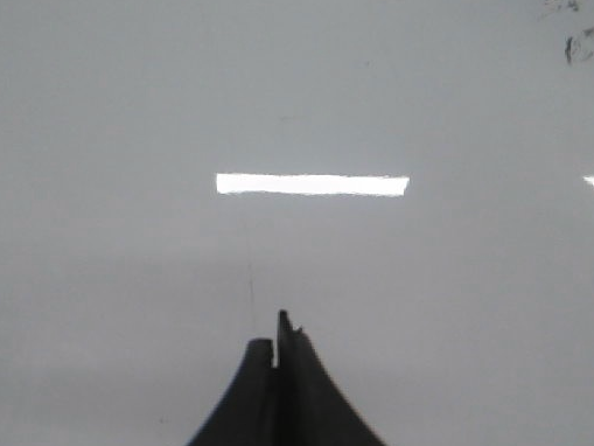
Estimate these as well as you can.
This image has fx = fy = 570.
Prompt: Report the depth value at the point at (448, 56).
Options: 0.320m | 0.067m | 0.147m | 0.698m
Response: 0.320m

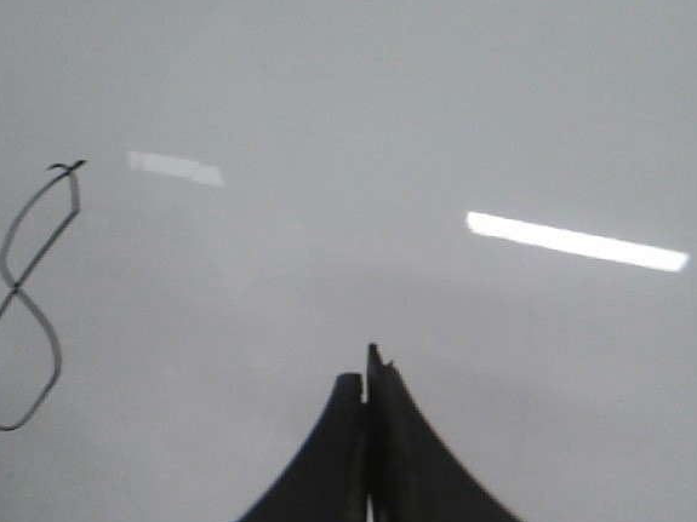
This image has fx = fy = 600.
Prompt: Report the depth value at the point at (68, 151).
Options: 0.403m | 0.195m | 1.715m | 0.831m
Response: 0.403m

